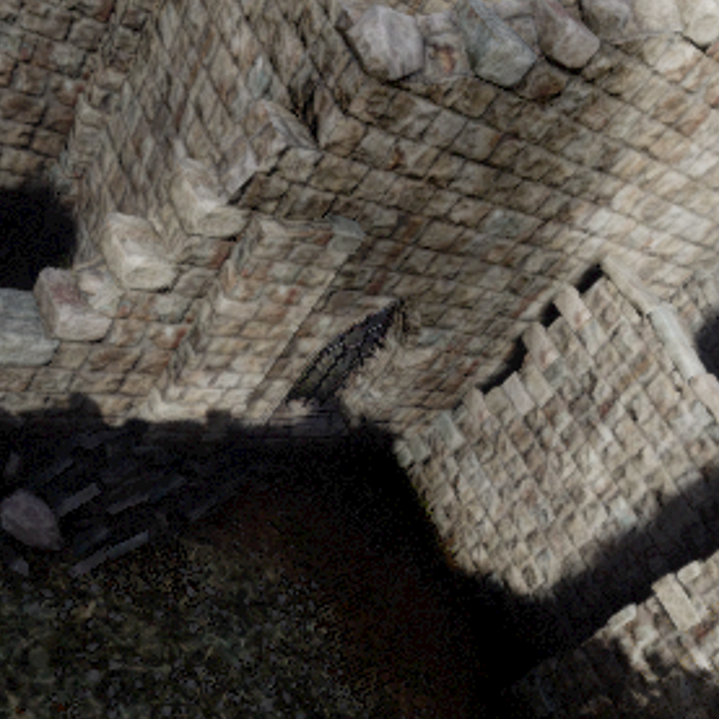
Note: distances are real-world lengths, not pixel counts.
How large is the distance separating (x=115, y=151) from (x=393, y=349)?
5187mm

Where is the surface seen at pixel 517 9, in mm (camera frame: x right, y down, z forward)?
(1866, -3904, 10259)

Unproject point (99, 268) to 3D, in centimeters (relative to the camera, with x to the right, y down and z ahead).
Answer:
(-305, -98, 1058)

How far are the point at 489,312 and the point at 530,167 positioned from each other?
296cm

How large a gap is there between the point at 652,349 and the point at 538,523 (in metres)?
3.50

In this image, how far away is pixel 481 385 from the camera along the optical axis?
51.1 feet

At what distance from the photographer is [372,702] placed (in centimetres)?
1170

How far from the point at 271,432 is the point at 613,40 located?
758 cm

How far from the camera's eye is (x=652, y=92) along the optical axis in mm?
11261

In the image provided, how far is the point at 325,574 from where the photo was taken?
13.1 m

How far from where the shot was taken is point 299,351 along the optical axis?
12.6 meters

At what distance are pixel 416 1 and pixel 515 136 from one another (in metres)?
10.9

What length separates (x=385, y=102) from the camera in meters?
9.67

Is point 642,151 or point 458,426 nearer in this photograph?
point 642,151

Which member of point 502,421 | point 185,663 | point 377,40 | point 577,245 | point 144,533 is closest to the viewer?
point 377,40

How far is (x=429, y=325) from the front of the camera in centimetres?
1347

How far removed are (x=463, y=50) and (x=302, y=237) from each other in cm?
273

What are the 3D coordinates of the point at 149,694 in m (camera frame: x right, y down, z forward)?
(-2.65, 4.24, 10.16)

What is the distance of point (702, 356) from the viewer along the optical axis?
14771 mm

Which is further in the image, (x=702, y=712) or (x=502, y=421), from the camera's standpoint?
(x=502, y=421)

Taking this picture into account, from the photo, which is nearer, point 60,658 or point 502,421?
point 60,658

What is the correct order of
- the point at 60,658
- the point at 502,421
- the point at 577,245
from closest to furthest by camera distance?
the point at 60,658 → the point at 577,245 → the point at 502,421

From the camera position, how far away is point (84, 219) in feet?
48.2
